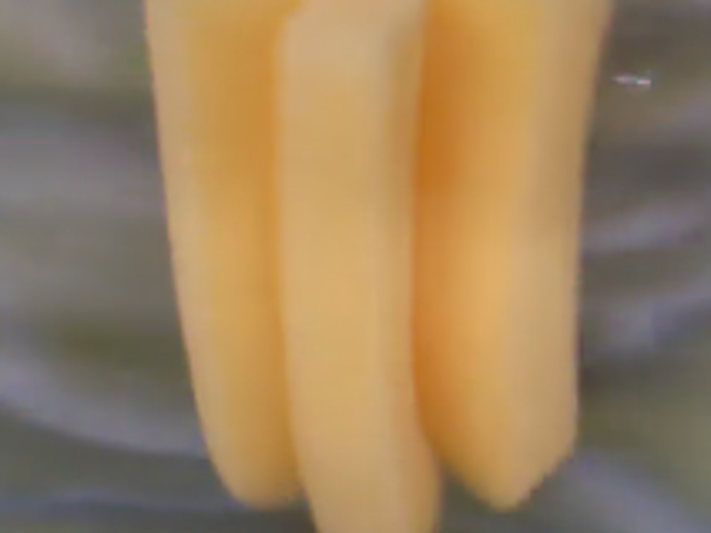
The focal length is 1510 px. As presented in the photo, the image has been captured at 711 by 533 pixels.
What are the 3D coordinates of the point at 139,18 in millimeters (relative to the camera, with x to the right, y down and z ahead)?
(-27, -31, 189)

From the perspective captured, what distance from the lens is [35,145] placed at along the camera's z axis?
20.3 centimetres

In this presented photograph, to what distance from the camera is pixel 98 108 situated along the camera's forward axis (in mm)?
198

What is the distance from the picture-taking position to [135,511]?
248mm

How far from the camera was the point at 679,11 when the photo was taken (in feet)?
0.60

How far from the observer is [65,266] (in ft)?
0.71

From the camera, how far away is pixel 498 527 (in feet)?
0.80

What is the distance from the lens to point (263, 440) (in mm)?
162

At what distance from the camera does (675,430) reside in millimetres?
227

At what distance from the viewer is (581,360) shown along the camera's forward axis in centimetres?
22.0
